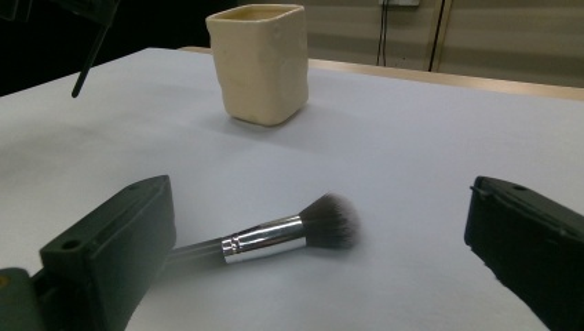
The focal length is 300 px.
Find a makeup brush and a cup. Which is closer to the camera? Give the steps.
Makeup brush: pixel (322, 225), depth ≈ 18.8 cm
Cup: pixel (256, 31), depth ≈ 26.3 cm
Comparison: 18.8 < 26.3
Closer to the camera: makeup brush
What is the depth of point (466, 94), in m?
0.357
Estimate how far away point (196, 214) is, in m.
0.227
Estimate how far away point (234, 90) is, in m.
0.315
